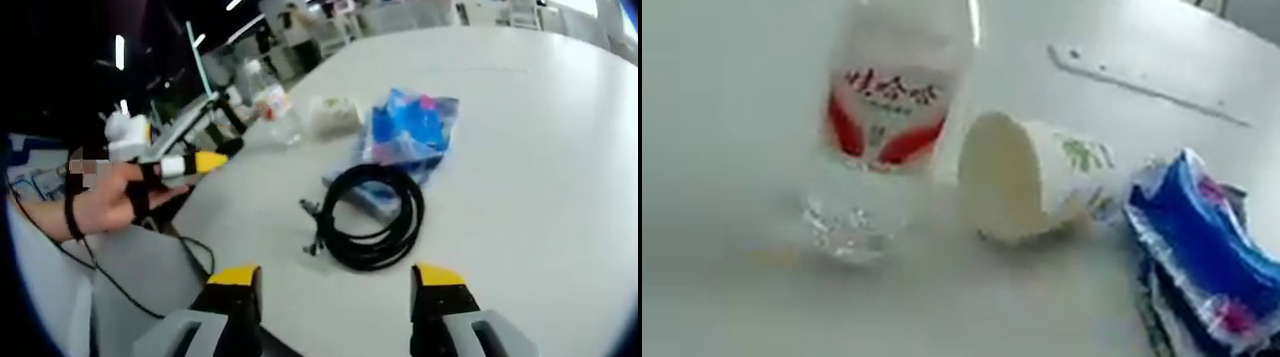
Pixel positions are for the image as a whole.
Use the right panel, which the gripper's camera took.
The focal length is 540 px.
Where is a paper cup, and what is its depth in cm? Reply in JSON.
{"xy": [1038, 180], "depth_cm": 25.6}
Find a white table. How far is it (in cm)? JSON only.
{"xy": [681, 332], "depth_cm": 19.9}
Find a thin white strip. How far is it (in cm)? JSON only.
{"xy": [1148, 90], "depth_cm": 54.8}
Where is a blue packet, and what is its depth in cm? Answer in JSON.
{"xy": [1212, 250], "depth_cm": 28.5}
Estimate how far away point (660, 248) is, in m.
0.228
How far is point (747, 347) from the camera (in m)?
0.204
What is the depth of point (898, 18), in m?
0.183
